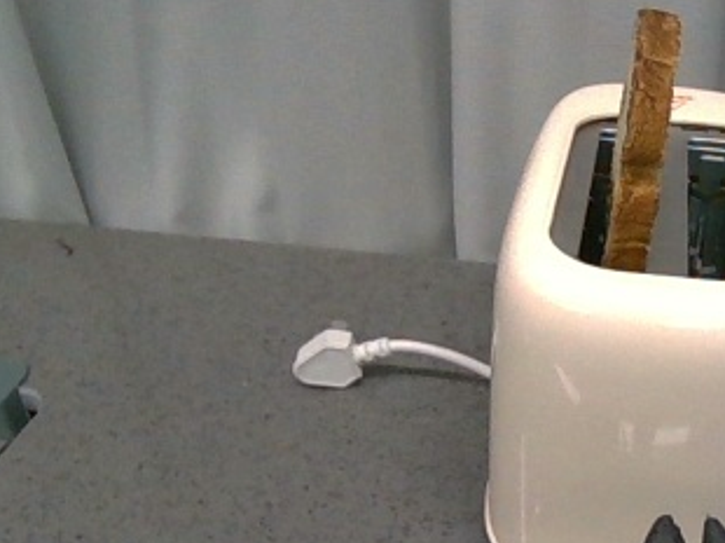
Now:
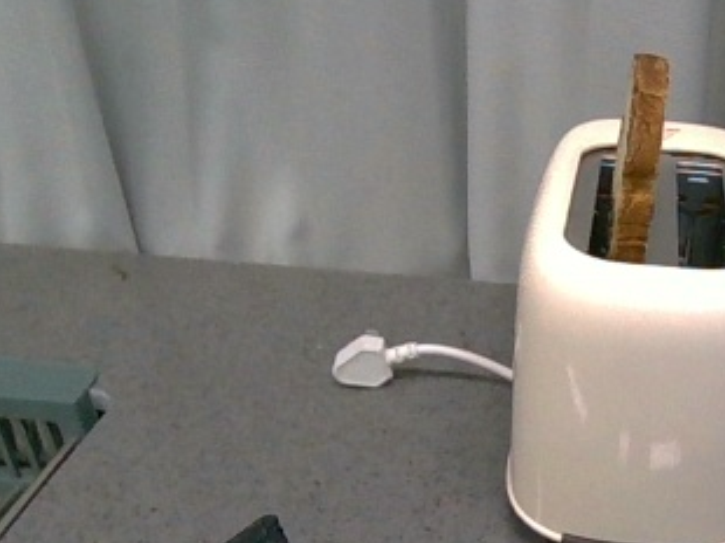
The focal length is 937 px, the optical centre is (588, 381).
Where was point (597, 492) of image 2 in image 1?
[587, 535]
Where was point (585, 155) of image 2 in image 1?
[581, 129]
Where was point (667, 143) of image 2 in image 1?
[677, 115]
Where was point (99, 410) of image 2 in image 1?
[30, 411]
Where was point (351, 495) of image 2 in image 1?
[307, 520]
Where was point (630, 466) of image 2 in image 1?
[626, 508]
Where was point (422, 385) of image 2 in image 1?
[395, 385]
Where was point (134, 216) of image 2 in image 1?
[83, 183]
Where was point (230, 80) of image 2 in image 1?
[183, 32]
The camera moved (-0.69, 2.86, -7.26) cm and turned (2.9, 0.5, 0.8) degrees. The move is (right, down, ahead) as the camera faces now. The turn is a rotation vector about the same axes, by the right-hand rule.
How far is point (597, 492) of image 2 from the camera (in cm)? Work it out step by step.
Same point in image 1: (587, 535)
Lens distortion: small
Without the rotation = (587, 535) rotated by (-2.9, -0.5, -0.8) degrees = (581, 584)
Disparity in y = 584 − 492 = 92 px
Pixels from centre = 584 − 381 = 203 px
Depth = (focal length × move down − pixels from centre × move ahead) / disparity = (937 × 2.86 − 203 × (-7.26)) / 92 = (2679.82 − (-1473.78)) / 92 = 4153.6 / 92 = 45.1 cm
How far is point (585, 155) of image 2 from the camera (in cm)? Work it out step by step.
Same point in image 1: (581, 129)
Lens distortion: small
Without the rotation = (581, 129) rotated by (-2.9, -0.5, -0.8) degrees = (570, 179)
Disparity in y = 179 − 155 = 24 px
Pixels from centre = 179 − 381 = -202 px
Depth = (focal length × move down − pixels from centre × move ahead) / disparity = (937 × 2.86 − (-202) × (-7.26)) / 24 = (2679.82 − 1466.52) / 24 = 1213.3 / 24 = 50.6 cm
